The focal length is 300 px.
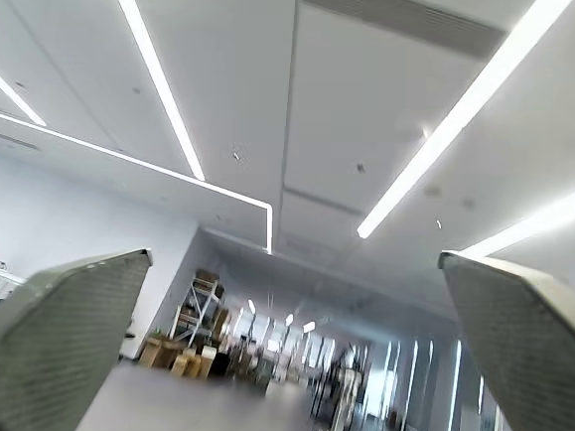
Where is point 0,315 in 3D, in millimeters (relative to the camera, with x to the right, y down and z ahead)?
(-48, 17, 50)

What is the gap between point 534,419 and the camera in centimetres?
5.3

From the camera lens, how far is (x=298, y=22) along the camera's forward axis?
160.8 centimetres

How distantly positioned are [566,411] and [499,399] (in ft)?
0.059

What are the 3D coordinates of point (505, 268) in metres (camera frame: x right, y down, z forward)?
(0.048, 0.012, 0.064)

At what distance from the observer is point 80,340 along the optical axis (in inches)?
2.50

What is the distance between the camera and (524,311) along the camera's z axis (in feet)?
0.187

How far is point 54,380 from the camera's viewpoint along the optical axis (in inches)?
2.19

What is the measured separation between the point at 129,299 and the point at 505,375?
9.6 cm

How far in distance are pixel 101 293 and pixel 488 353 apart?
9.2 centimetres

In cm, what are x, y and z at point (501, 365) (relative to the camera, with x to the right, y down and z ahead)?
(4.7, 3.3, 6.3)

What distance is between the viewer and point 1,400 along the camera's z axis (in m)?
0.045

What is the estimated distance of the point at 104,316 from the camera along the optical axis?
0.240 ft

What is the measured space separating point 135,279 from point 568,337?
0.101 m

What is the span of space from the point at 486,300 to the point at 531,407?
23mm

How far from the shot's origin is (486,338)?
6.9 centimetres

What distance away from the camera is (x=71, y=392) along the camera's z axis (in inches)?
2.36
